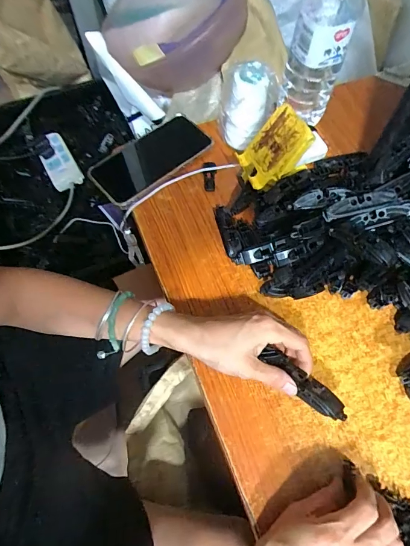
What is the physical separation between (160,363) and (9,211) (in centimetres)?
58.7

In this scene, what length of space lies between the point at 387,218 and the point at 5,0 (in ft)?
3.40

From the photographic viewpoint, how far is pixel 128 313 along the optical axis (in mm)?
370

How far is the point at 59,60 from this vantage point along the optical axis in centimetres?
96.6

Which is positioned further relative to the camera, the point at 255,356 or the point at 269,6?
the point at 269,6

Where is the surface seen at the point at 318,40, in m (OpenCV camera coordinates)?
(0.132, -0.273, 0.410)

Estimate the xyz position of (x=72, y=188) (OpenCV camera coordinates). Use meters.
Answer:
(-0.333, -0.212, 0.877)

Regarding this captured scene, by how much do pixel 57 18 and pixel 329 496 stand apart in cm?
135.8

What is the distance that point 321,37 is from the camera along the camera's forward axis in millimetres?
406

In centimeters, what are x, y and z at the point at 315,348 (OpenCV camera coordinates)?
(12.2, 8.3, 38.7)

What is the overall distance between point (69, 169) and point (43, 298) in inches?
25.26

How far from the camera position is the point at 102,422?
2.937ft

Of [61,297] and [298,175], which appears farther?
[298,175]

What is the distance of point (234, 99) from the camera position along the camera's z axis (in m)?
0.44

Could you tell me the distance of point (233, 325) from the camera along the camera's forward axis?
12.92 inches

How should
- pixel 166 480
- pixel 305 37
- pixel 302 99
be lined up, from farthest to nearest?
pixel 166 480
pixel 302 99
pixel 305 37

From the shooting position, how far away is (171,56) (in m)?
0.66

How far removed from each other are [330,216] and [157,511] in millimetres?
447

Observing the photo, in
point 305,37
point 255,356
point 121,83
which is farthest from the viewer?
point 121,83

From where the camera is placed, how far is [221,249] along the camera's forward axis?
0.44 m

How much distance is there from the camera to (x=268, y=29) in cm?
64.4

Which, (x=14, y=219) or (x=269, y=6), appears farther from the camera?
(x=14, y=219)

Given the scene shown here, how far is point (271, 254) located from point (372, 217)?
117 millimetres
